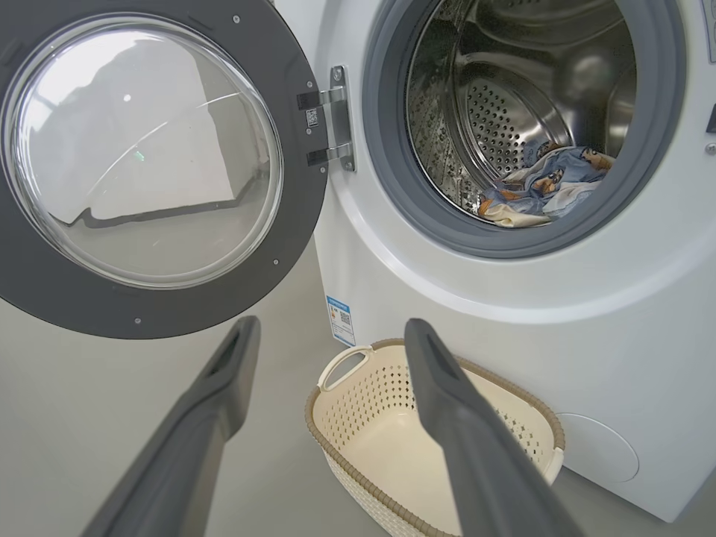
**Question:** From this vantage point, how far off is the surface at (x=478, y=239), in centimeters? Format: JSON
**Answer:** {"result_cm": 45.8}

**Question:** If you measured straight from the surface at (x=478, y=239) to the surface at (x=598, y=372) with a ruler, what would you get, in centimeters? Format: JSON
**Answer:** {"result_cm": 18.8}

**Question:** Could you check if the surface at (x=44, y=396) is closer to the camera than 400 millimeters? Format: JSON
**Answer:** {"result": false}

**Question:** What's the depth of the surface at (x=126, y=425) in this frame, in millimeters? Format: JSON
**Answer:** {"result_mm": 624}

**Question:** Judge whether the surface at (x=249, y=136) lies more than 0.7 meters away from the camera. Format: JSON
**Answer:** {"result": false}

